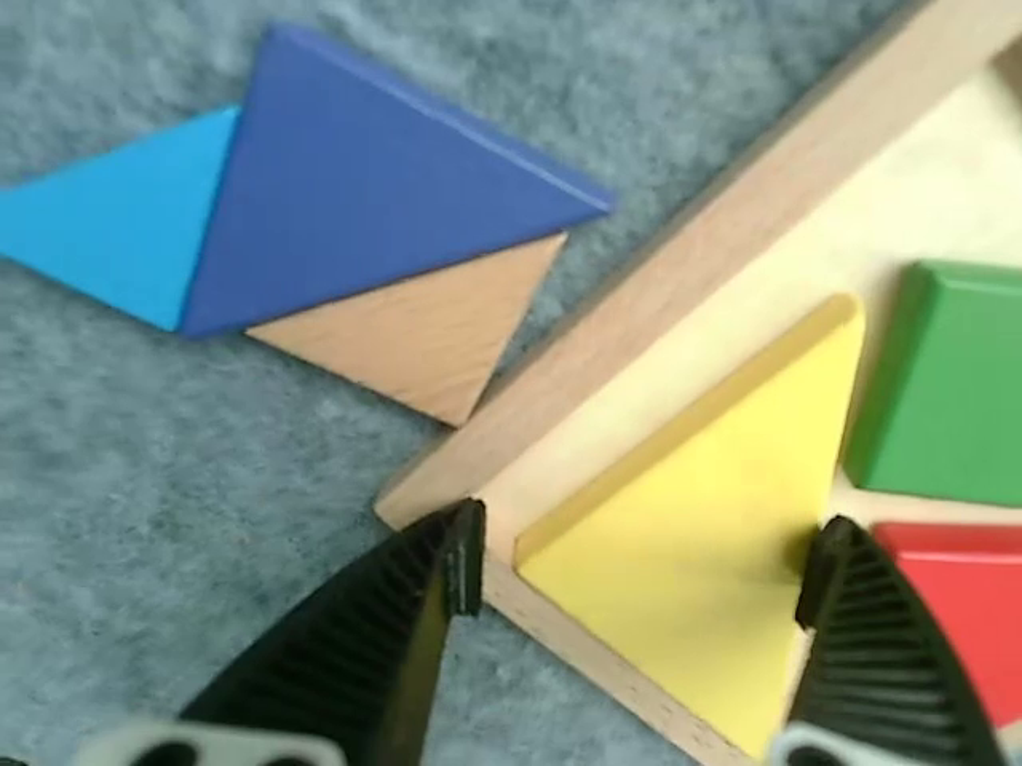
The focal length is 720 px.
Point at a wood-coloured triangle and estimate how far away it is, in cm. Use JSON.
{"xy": [408, 337], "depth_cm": 10.3}
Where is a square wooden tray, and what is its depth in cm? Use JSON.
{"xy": [689, 256], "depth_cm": 9.6}
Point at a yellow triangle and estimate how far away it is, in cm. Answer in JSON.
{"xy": [717, 481], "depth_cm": 11.1}
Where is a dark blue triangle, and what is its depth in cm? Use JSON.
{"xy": [369, 177], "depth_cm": 9.1}
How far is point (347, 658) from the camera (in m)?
0.086
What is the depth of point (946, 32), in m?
0.082
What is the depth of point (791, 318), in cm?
10.7
